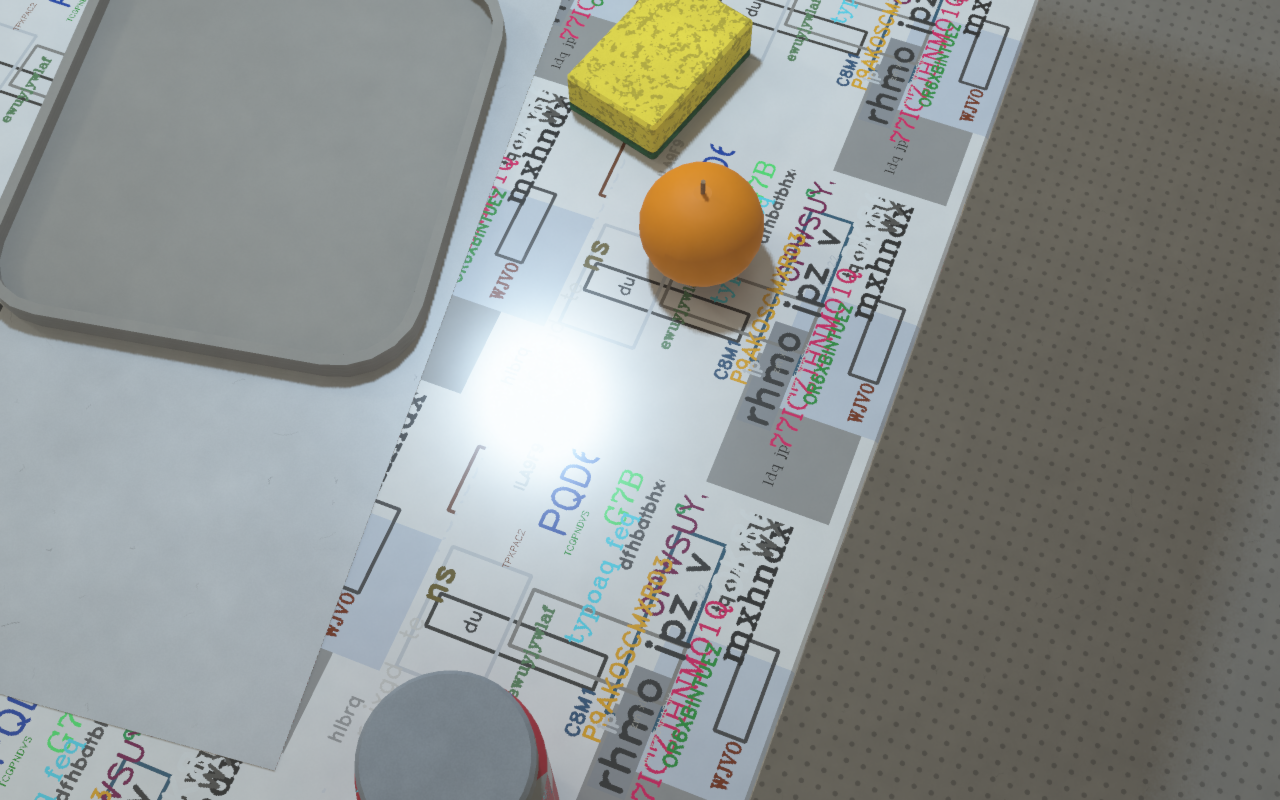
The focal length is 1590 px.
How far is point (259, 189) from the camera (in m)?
0.90
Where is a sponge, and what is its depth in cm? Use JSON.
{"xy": [659, 69], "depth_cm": 89.6}
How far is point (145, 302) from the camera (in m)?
0.86
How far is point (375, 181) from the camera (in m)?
0.90
